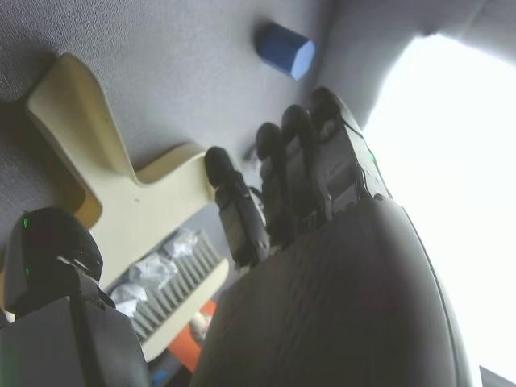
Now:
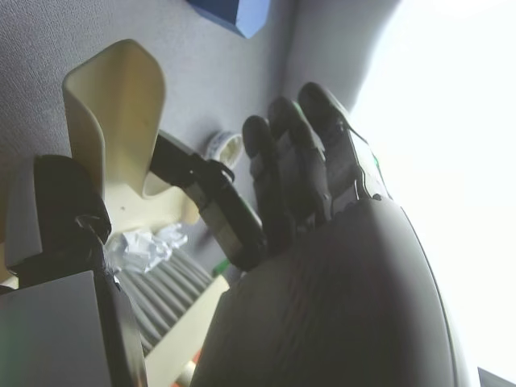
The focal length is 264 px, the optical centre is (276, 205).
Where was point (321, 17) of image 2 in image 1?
[343, 57]
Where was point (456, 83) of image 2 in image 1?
[447, 111]
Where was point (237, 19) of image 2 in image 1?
[292, 69]
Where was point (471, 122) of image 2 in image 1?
[459, 142]
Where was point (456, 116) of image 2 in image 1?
[448, 136]
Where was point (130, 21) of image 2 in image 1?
[226, 69]
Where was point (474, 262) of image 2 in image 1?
[466, 261]
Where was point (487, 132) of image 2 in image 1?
[472, 150]
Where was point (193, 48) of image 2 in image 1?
[255, 83]
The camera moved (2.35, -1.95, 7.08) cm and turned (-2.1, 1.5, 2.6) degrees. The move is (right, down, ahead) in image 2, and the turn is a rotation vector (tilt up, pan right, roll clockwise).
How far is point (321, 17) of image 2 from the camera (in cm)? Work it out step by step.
In image 1: (343, 57)
Lens distortion: small
Without the rotation = (343, 57) rotated by (2.1, -1.5, -2.6) degrees = (330, 42)
Disparity in y = 42 − 17 = 25 px
Pixels from centre = 42 − 205 = -163 px
Depth = (focal length × move down − pixels from centre × move ahead) / disparity = (264 × (-1.95) − (-163) × 7.08) / 25 = (-514.8 − (-1154.04)) / 25 = 639.24 / 25 = 25.6 cm
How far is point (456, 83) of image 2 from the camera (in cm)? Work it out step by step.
In image 1: (447, 111)
Lens distortion: small
Without the rotation = (447, 111) rotated by (2.1, -1.5, -2.6) degrees = (435, 94)
Disparity in x = 435 − 456 = -21 px
Pixels from centre = 435 − 276 = 159 px
Depth = (focal length × move right − pixels from centre × move ahead) / disparity = (264 × 2.35 − 159 × 7.08) / (-21) = (620.4 − 1125.72) / (-21) = -505.32 / (-21) = 24.1 cm
